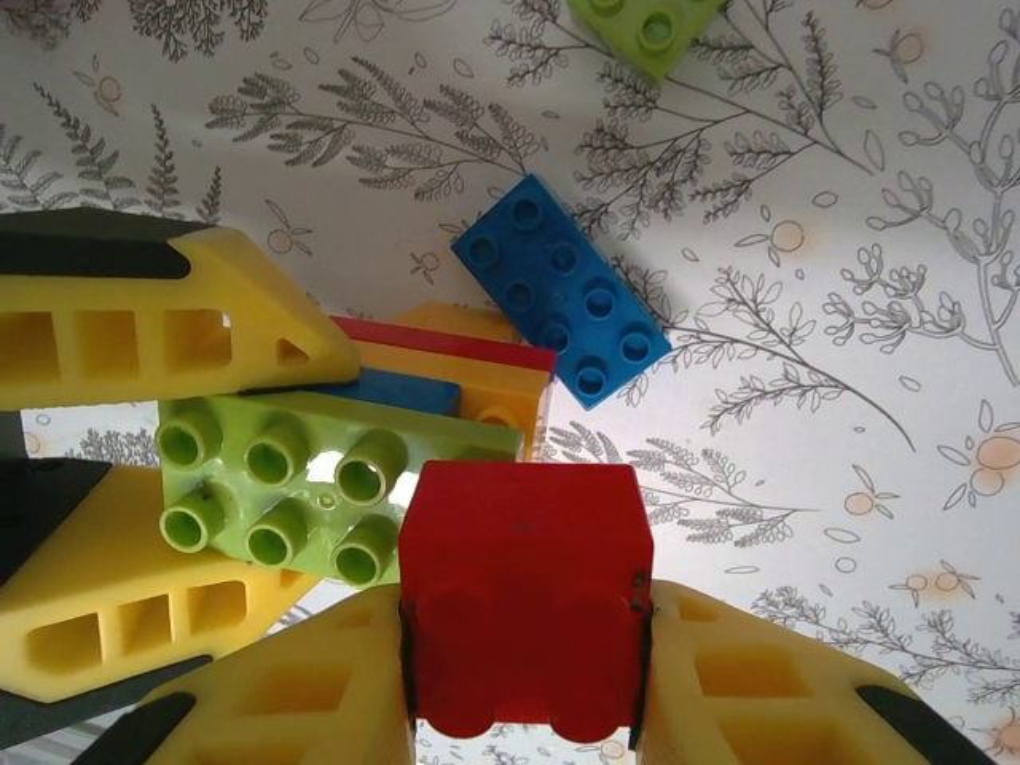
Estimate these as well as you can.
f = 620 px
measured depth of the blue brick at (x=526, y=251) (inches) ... 6.9
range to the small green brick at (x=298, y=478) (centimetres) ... 10.8
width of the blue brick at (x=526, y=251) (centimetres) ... 3.1
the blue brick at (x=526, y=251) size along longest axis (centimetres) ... 6.2
